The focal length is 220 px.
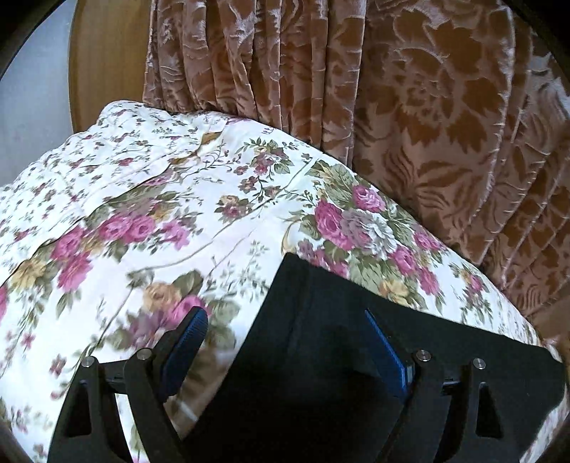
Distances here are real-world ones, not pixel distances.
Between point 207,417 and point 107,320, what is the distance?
95mm

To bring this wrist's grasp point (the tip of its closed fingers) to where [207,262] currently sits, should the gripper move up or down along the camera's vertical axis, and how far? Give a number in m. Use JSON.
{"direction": "up", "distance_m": 0.023}

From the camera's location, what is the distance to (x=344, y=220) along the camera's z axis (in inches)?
9.19

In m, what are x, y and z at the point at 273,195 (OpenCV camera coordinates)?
(-0.010, -0.056, 0.227)

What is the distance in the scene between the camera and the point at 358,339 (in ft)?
0.48

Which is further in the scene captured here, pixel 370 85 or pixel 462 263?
pixel 462 263

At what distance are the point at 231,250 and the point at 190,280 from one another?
0.140ft

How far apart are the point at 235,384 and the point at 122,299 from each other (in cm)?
10.0

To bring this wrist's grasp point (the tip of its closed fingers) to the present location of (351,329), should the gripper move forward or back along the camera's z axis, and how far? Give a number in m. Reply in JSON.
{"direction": "forward", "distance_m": 0.021}

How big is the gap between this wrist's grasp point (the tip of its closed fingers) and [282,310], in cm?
2.5

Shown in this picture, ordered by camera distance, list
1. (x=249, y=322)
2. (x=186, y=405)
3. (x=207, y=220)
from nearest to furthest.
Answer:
(x=186, y=405), (x=249, y=322), (x=207, y=220)

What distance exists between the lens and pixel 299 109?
0.892 feet

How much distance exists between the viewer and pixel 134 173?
0.694ft

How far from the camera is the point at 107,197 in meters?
0.18

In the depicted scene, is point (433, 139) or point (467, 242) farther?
point (467, 242)

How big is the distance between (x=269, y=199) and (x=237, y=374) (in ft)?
0.55

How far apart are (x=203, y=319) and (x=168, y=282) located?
54 millimetres

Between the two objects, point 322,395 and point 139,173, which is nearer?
point 322,395

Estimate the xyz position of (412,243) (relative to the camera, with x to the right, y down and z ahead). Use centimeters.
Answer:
(16.5, -0.6, 24.5)

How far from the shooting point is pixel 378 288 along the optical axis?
18.6 centimetres

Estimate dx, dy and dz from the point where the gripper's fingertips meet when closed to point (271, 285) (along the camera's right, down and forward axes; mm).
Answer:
(-8, -6, 35)

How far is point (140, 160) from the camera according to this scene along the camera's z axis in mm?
231

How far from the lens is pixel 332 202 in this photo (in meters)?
0.25

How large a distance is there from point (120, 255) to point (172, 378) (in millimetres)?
126

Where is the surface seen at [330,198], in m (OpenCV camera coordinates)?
(0.056, -0.058, 0.249)

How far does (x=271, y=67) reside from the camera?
0.23 m

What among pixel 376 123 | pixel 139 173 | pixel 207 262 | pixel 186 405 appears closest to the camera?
pixel 186 405
